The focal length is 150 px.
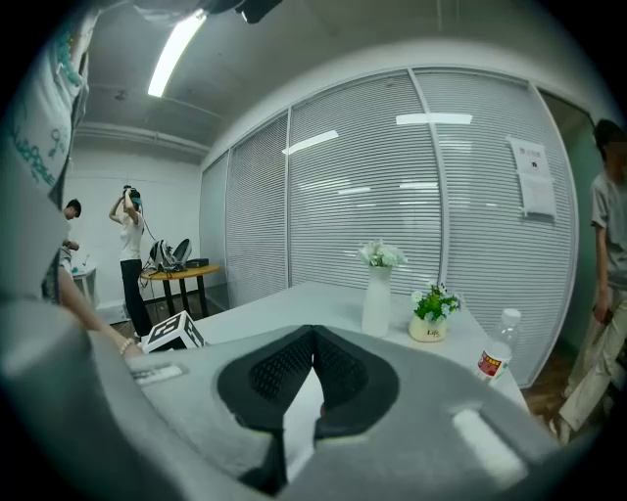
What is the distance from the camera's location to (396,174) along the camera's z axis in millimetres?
788

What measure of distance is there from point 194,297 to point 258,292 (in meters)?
1.804

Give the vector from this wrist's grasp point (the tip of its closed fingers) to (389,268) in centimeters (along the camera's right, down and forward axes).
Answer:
(22.9, -0.1, 30.7)

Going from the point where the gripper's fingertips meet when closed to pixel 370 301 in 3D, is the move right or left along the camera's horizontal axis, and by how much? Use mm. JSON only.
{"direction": "right", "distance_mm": 185}

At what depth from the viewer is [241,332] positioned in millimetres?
448

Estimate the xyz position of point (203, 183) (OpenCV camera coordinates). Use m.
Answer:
(-2.154, -1.309, 2.294)

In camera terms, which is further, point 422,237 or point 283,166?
point 283,166

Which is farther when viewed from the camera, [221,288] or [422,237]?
[221,288]

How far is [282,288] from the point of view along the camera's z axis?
131.3 cm

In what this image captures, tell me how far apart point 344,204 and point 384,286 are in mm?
700

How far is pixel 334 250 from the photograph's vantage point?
103.8 cm

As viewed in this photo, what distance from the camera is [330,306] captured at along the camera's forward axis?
68.7cm

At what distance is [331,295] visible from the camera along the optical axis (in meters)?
0.846

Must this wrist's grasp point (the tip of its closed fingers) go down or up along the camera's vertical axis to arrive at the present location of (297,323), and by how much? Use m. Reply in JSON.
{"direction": "down", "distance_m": 0.223}

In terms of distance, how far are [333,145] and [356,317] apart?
115.9 centimetres

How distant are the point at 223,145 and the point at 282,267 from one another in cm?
223.9

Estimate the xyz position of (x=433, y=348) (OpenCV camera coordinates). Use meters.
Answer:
(0.352, 0.291, 0.321)

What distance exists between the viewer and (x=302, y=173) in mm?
1138

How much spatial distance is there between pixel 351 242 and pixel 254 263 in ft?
3.479

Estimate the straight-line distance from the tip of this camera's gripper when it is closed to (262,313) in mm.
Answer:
579

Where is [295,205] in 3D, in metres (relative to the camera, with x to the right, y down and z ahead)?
(-0.165, -0.378, 1.190)

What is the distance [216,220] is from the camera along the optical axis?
197.4 cm

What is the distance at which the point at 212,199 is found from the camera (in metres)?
2.045

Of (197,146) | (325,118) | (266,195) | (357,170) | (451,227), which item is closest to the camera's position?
(451,227)

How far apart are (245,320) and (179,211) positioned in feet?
9.564

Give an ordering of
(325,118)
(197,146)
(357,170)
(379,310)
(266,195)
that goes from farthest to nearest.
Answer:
(197,146) > (266,195) > (325,118) > (357,170) > (379,310)

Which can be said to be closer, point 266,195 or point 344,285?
point 344,285
